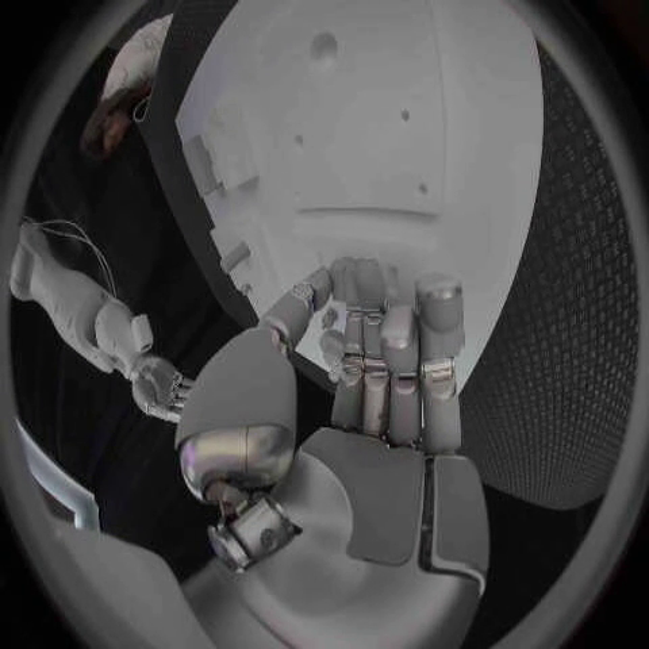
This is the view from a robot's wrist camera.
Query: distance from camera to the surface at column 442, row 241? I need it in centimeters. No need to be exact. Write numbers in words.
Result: nine centimetres
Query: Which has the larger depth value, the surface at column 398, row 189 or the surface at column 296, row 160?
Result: the surface at column 296, row 160
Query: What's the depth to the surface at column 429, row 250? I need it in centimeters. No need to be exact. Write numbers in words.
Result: nine centimetres
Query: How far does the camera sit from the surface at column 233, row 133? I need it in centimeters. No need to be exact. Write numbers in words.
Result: eleven centimetres
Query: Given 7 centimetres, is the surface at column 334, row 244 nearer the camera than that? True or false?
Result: false
